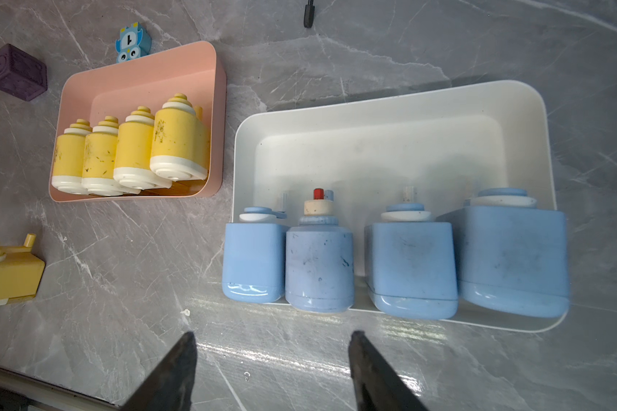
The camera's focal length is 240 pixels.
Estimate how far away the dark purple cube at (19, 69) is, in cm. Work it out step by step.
Actual span: about 7.5 cm
Endpoints: (6, 93), (28, 54)
Span in the image = sqrt((28 - 6)^2 + (93 - 54)^2) = 45 px
Distance = focal length * actual span / span in the image = 240 * 7.5 / 45 = 40.0 cm
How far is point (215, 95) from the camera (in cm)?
29.9
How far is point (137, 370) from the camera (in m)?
0.321
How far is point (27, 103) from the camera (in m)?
0.469
